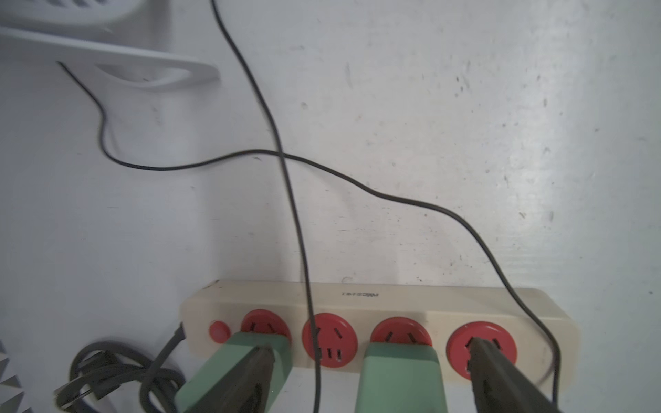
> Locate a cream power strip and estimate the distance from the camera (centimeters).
379,298, 14.1 centimeters
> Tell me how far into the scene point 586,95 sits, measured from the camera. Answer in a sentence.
The scene depth at point 586,95 is 11.8 centimeters.
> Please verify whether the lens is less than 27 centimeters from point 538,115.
yep
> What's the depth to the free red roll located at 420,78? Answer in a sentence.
I can't see the free red roll here.
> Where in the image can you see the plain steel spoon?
I can't answer that: there isn't a plain steel spoon in the photo.
